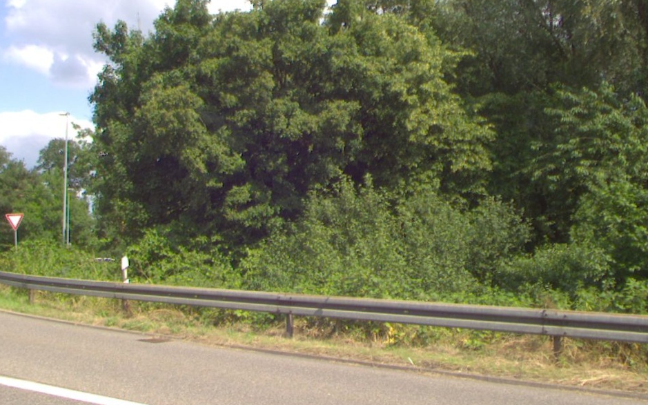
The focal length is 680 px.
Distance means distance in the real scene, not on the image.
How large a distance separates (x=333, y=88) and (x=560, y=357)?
1758 cm

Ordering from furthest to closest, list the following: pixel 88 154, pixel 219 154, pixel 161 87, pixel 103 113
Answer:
1. pixel 88 154
2. pixel 103 113
3. pixel 161 87
4. pixel 219 154

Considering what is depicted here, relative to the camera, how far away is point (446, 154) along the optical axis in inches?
1016

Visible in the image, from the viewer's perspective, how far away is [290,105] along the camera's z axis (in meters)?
21.2

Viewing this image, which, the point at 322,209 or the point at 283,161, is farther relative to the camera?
the point at 283,161

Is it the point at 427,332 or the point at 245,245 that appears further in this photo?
the point at 245,245

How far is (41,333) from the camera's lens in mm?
10974

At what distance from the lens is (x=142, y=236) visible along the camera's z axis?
1082 inches

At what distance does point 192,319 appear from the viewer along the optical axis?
41.1 ft

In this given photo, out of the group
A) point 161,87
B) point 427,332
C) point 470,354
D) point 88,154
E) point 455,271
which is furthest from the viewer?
point 88,154

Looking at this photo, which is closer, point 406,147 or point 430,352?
point 430,352

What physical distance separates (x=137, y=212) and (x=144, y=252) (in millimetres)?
4923

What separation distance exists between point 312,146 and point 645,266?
1382cm

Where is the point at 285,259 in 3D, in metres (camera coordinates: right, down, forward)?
(-1.11, 1.54, 19.03)

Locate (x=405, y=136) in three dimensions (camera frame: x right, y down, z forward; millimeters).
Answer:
(2777, -2181, 23780)

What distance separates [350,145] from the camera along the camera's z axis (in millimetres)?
25069

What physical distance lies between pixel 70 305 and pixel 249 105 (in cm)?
945

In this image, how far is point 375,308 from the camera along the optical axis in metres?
9.61

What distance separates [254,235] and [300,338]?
43.3 feet

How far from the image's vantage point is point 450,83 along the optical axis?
2723 cm

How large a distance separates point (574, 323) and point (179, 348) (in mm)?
5435

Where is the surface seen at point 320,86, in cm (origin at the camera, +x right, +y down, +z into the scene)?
(-16, -367, 2249)

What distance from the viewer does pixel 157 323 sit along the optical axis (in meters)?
11.9
